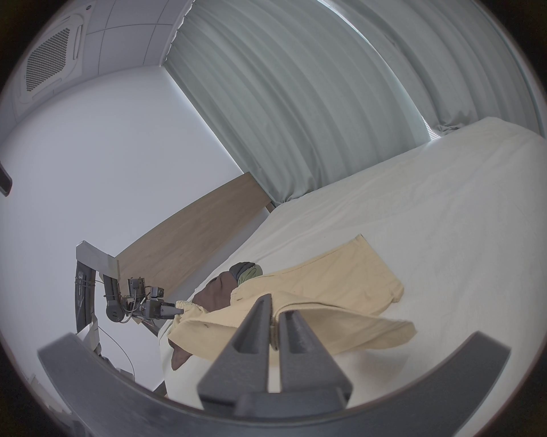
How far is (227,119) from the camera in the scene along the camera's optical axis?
1.216 m

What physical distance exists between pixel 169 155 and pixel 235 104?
746mm

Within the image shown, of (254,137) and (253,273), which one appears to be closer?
(253,273)

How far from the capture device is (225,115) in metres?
1.197

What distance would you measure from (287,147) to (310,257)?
992mm

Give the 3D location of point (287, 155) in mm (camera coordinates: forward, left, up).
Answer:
(1195, -123, 539)

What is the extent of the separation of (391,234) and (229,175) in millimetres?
1399

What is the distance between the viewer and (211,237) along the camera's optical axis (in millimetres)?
1051

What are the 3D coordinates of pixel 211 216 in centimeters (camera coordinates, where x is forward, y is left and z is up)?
(110.5, 48.0, 1.3)

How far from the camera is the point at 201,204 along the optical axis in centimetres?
109.0

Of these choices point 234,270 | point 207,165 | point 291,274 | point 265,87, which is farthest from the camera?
point 207,165

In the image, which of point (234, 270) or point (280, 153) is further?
point (280, 153)

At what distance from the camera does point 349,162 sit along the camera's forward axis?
0.981 meters

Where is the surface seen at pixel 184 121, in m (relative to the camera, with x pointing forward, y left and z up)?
(1.215, 0.913, 0.998)

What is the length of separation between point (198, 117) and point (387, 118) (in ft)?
5.744

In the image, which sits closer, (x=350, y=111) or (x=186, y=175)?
(x=350, y=111)

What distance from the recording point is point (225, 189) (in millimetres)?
1264

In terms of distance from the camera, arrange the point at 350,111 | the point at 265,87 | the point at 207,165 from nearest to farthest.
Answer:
the point at 350,111 → the point at 265,87 → the point at 207,165

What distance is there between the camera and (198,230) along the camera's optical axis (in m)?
1.012

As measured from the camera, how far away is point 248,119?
1.158m

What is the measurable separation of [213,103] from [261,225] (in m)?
1.309

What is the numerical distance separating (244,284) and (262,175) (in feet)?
3.796

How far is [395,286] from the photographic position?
0.671 feet
